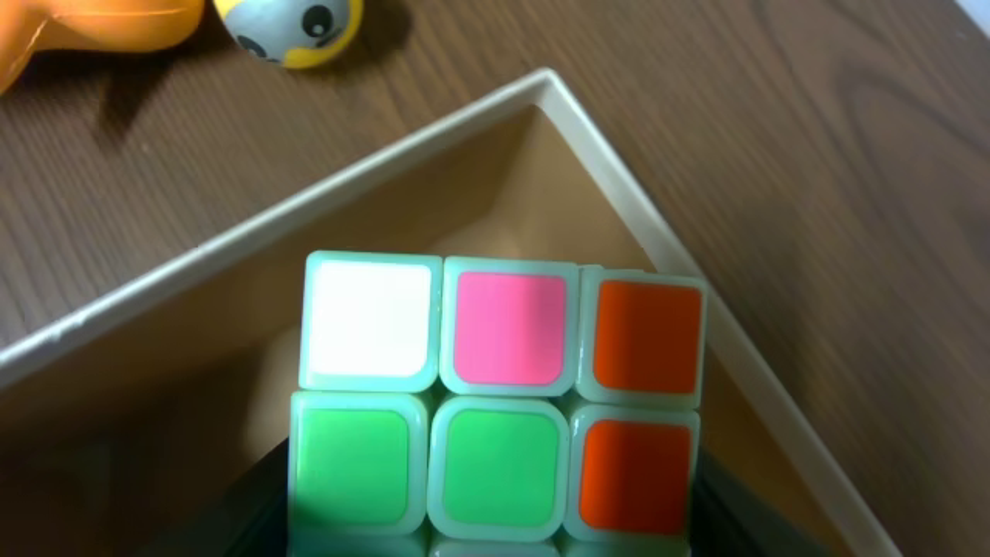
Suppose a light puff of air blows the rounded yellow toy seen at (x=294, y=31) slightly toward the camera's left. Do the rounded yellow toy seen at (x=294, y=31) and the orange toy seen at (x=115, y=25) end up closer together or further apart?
closer together
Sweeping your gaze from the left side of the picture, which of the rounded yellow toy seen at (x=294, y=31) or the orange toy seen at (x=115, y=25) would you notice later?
the rounded yellow toy
